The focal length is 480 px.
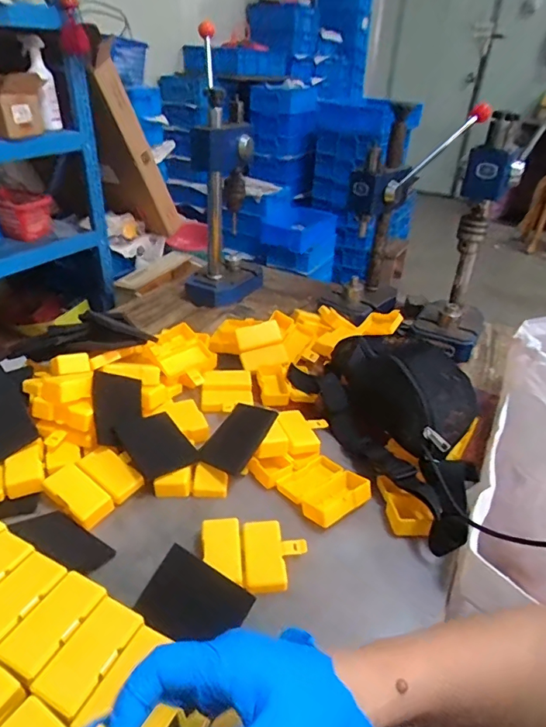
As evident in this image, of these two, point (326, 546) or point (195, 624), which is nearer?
point (195, 624)

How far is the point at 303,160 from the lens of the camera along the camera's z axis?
7.151 ft

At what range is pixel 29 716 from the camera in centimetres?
33.4

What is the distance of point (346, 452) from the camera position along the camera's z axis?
673 mm

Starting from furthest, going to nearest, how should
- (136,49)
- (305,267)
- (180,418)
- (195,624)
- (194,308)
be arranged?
(305,267) > (136,49) > (194,308) > (180,418) > (195,624)

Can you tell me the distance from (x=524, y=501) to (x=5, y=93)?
1.431m

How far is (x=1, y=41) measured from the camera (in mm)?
1243

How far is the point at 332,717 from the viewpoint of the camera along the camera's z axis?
0.228 m

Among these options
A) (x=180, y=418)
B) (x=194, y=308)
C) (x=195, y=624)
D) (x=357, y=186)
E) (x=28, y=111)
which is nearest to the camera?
(x=195, y=624)

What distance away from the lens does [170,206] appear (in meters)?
1.759

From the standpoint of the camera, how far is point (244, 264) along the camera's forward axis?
3.779 ft

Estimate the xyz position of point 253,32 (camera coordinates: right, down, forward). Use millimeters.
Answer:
(-94, -1635, 2370)

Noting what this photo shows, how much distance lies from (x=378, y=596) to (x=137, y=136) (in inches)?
58.06

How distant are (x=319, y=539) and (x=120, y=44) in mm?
1793

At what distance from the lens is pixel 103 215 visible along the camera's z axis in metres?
1.545

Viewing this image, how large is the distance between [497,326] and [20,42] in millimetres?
1391

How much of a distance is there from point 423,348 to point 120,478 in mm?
455

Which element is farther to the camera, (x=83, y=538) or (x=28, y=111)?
(x=28, y=111)

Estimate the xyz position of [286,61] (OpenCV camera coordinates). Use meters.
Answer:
(0.068, -1.503, 2.390)

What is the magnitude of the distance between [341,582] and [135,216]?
155.4cm

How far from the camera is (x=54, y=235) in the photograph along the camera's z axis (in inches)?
57.95

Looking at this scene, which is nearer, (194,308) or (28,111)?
(194,308)

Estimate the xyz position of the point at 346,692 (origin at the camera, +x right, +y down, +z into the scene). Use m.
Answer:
(0.036, 0.161, 0.236)
